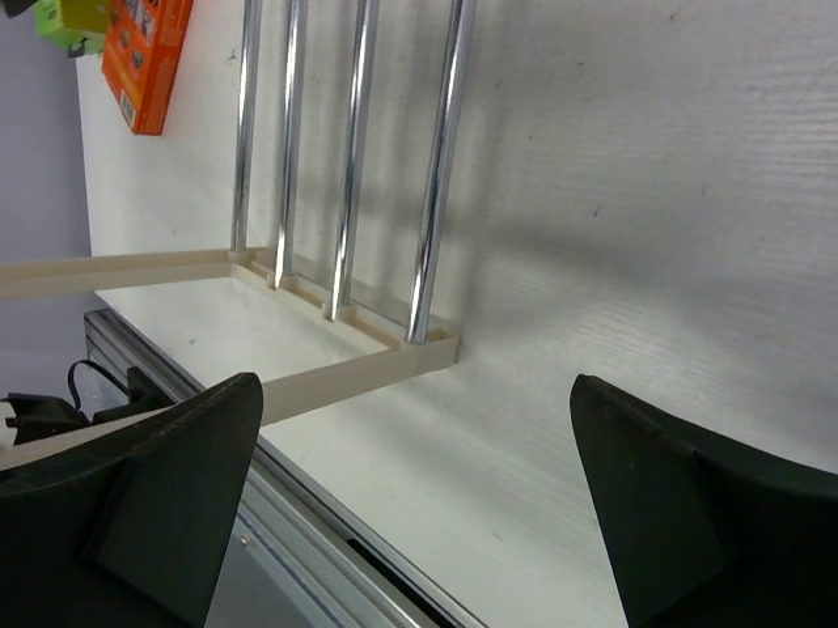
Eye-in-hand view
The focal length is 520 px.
gripper tip distance to the orange box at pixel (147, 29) ... 40.8cm.
